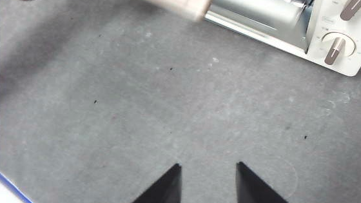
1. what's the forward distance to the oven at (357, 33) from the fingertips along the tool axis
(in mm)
Something like 202 mm.
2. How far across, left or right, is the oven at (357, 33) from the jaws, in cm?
Around 15.4 cm to the right.
